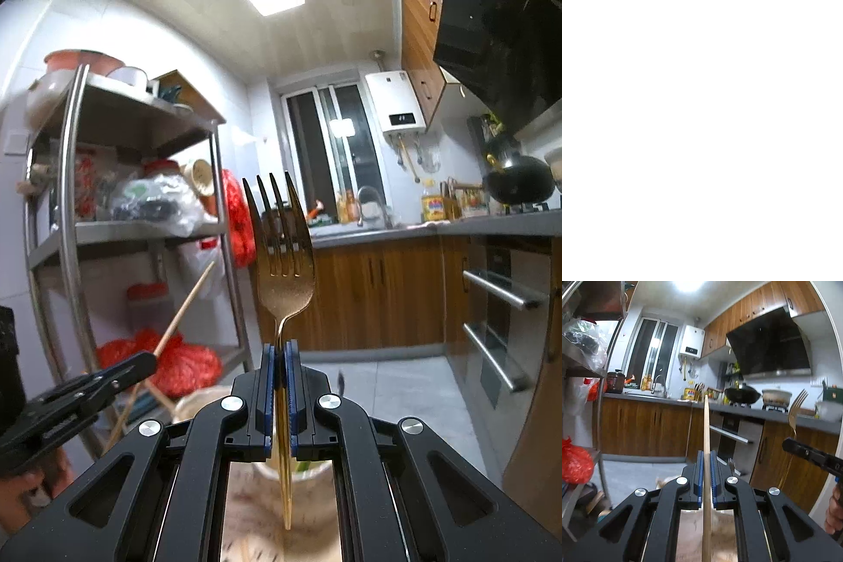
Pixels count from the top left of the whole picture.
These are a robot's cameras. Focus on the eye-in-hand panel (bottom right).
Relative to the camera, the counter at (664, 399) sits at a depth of 4.7 ft.
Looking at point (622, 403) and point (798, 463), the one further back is point (622, 403).
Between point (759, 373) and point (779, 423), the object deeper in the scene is point (759, 373).
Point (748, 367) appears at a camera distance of 4.5 ft.
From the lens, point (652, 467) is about 4.6 ft away.
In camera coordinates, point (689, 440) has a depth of 5.2 ft.
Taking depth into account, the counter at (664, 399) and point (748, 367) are 3.3 ft apart.
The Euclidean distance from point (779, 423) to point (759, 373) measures 3.1 ft.
